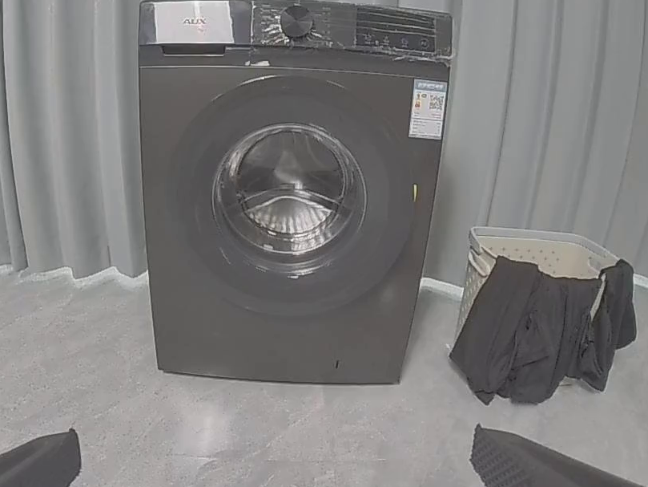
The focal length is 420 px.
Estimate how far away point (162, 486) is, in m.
0.688
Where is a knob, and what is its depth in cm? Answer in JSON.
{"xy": [296, 24], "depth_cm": 70.0}
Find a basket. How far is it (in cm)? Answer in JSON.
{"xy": [564, 255], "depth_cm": 105.4}
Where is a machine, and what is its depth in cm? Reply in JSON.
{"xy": [291, 123], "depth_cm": 77.1}
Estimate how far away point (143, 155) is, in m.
0.808
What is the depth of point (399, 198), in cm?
77.1
